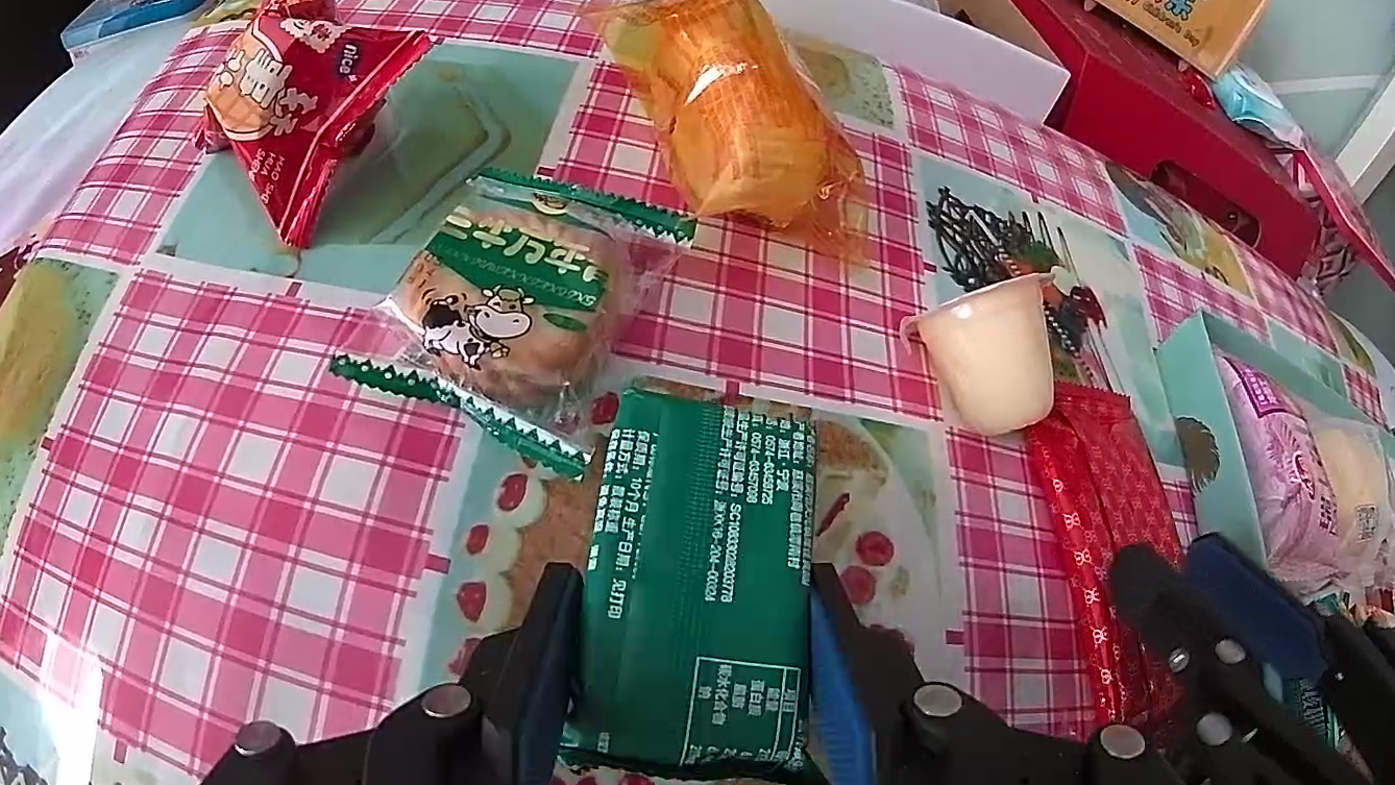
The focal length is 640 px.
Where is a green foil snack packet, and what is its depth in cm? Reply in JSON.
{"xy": [694, 597], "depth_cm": 10.7}
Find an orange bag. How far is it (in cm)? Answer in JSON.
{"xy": [747, 132], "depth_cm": 16.0}
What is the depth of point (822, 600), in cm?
10.5
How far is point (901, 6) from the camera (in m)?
0.26
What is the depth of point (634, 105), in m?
0.20
